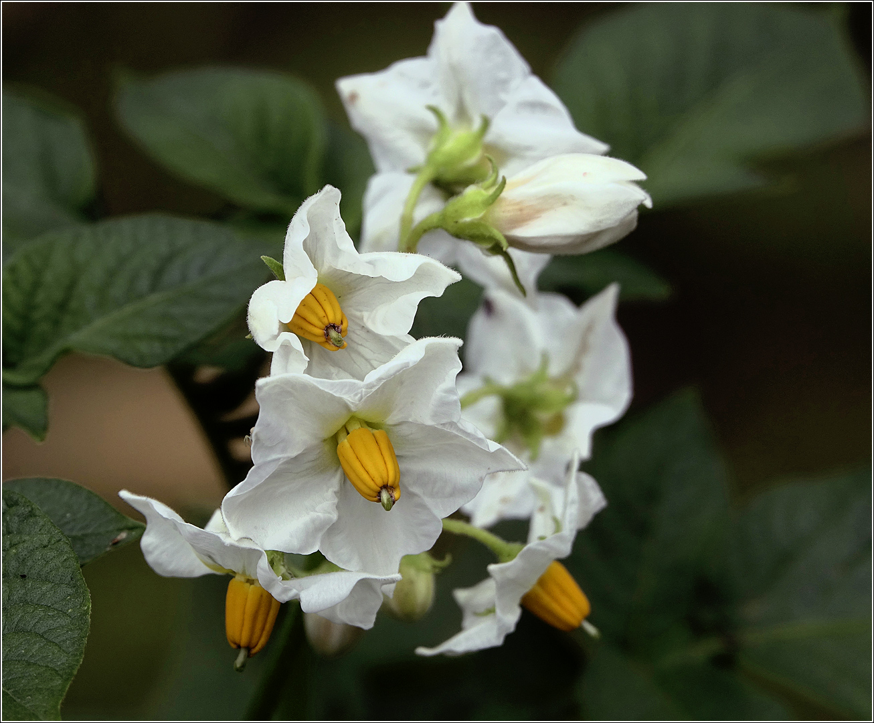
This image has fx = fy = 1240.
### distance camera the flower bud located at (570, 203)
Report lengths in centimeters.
12.9 cm

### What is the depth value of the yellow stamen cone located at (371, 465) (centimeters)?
11.5 cm

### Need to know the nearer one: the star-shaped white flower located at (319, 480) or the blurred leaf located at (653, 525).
the star-shaped white flower

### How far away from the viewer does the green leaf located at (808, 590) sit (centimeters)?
17.9 cm

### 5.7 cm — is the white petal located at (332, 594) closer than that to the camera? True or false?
false

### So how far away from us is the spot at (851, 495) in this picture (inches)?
7.0 in

